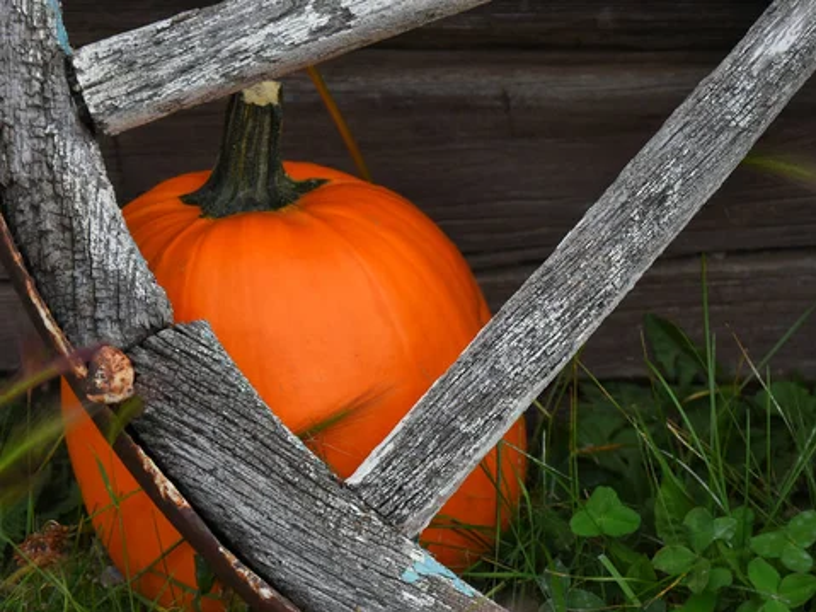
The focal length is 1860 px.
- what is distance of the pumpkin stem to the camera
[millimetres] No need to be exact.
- 1204 millimetres
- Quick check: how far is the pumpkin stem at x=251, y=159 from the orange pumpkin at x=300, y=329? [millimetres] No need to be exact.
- 126 millimetres
